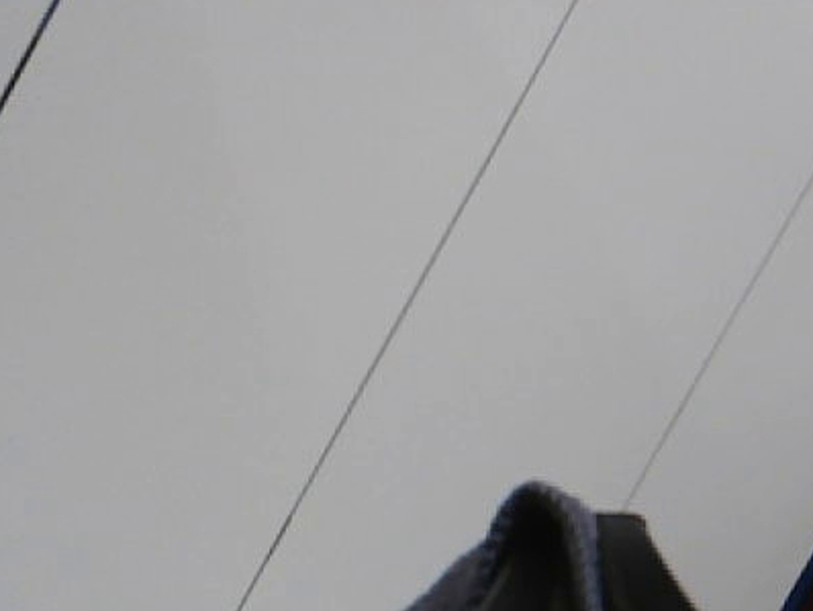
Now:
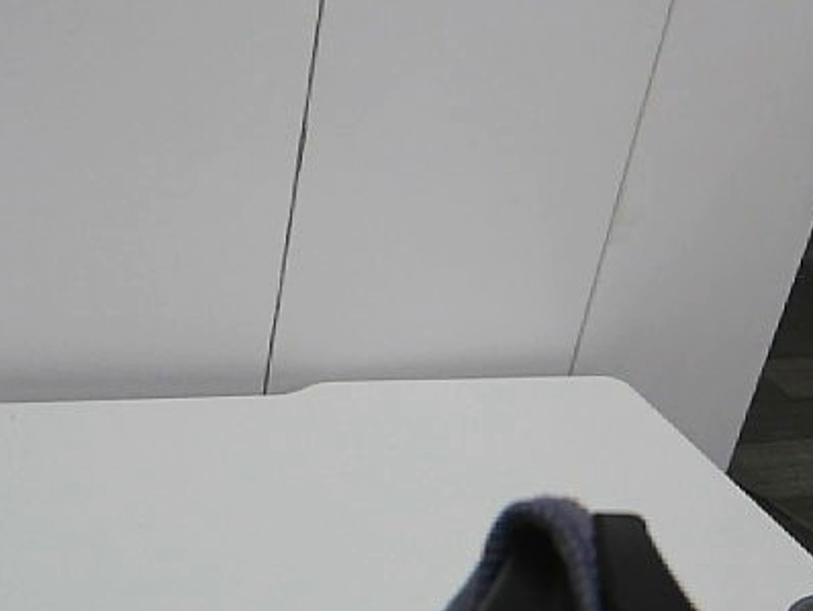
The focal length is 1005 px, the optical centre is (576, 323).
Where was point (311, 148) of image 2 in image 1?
[288, 535]
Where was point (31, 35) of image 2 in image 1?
[84, 398]
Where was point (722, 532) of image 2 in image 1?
out of view
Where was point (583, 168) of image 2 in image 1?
hidden
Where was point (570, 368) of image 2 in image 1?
out of view
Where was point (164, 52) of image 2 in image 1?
[191, 432]
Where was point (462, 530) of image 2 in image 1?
out of view
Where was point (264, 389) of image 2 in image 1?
out of view
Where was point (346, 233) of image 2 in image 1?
out of view
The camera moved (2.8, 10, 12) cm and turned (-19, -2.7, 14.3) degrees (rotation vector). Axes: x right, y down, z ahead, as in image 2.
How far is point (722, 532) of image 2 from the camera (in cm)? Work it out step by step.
Match in image 1: out of view, so can't triangulate
Depth by eye: about 101.9 cm
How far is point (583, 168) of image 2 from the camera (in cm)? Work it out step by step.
Match in image 1: hidden, so can't triangulate
Depth by eye: about 120.4 cm
